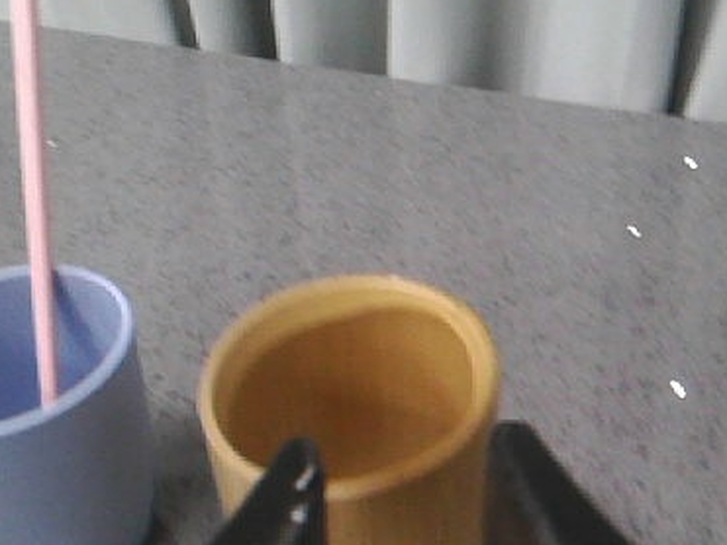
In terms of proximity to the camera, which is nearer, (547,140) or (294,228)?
(294,228)

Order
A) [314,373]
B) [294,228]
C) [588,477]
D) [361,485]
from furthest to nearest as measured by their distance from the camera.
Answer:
[294,228] > [588,477] > [314,373] > [361,485]

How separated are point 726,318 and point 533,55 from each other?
24.8cm

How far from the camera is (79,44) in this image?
0.710 metres

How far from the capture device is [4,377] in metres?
0.351

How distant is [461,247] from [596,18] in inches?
7.18

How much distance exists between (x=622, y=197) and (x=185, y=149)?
10.33 inches

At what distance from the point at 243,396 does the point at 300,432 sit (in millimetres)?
40

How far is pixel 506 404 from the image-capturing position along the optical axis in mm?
420

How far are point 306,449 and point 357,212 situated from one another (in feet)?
1.409

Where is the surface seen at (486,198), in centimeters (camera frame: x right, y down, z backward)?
(6.9, -4.1, -53.6)

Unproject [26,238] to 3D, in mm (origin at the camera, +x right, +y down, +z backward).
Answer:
(-182, -19, -531)

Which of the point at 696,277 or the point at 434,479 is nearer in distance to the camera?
the point at 434,479

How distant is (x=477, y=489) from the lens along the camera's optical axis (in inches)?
9.96

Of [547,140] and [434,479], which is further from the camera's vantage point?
[547,140]

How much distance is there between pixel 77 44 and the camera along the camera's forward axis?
710 mm

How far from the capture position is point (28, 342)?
35.0cm

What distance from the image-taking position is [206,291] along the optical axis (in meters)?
0.488

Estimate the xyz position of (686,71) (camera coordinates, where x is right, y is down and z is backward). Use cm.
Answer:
(20.1, -12.5, -59.2)

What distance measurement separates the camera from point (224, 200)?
0.548 meters

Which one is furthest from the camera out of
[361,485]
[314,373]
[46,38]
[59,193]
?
[46,38]

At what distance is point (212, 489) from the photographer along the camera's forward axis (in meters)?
0.392

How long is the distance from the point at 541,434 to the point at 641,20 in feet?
0.917
